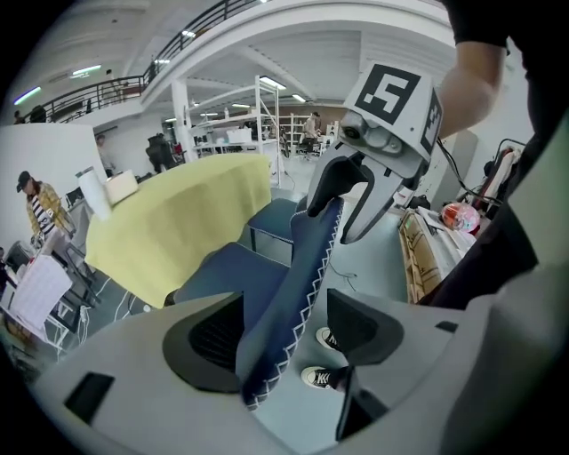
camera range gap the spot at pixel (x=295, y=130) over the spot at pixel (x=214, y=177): 526.6 cm
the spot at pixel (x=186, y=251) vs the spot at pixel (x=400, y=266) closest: the spot at pixel (x=186, y=251)
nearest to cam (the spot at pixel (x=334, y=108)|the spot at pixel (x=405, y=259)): the spot at pixel (x=405, y=259)
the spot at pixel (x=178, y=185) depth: 52.9 cm
